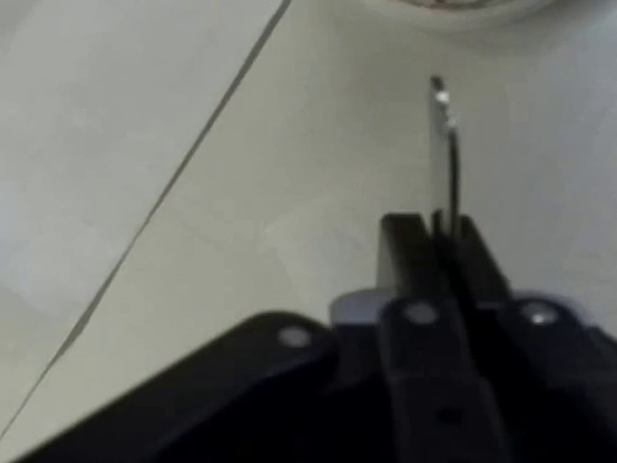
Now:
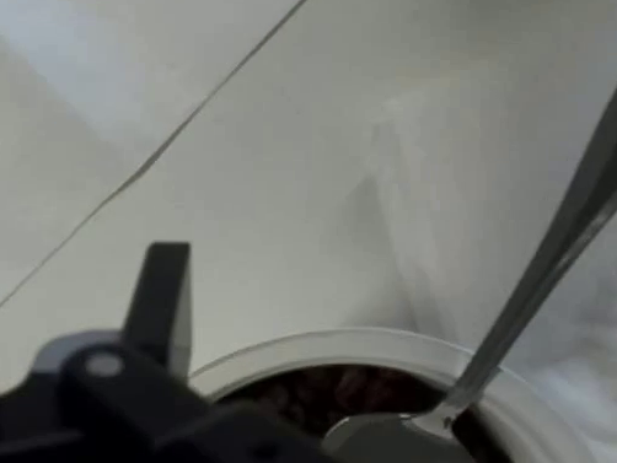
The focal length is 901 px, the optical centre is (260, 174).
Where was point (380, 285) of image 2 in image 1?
hidden
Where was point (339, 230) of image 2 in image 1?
hidden
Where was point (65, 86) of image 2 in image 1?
out of view
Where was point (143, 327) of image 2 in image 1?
on the gripper
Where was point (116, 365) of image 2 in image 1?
on the gripper
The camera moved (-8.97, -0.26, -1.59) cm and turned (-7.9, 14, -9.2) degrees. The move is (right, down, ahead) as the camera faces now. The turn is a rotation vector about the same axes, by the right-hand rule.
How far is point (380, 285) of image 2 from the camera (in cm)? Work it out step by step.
In image 1: hidden, so can't triangulate
Estimated depth ≈ 28.1 cm
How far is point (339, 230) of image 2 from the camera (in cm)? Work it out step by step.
In image 1: hidden, so can't triangulate
Estimated depth ≈ 27.8 cm
